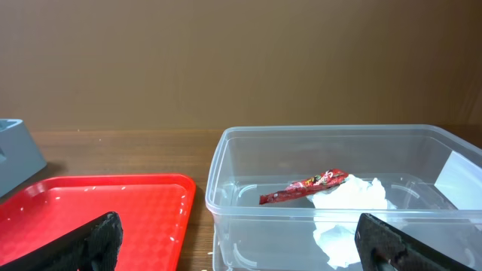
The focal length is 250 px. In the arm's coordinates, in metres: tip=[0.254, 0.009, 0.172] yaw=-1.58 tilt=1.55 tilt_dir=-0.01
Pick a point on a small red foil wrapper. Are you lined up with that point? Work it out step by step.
Small red foil wrapper: pixel (320, 183)
Spot straight below the gripper: below the picture
Offset right in the picture ≈ 0.114 m
Offset up in the picture ≈ 0.228 m
Picture right, in the arm's axes = (cos(yaw), sin(yaw)) = (cos(-1.58), sin(-1.58)) = (-0.009, -1.000)
Picture up, in the arm's axes = (-sin(yaw), cos(yaw)) = (1.000, -0.009)
Move = offset right * picture right + offset up * picture up = 0.114 * (-0.009, -1.000) + 0.228 * (1.000, -0.009) = (0.227, -0.116) m
New position = tip + move = (0.254, 0.009) + (0.227, -0.116) = (0.481, -0.107) m
Length of the move = sqrt(0.227^2 + (-0.116)^2) = 0.255 m
Lined up (within 0.02 m)? 0.255 >= 0.02, so no
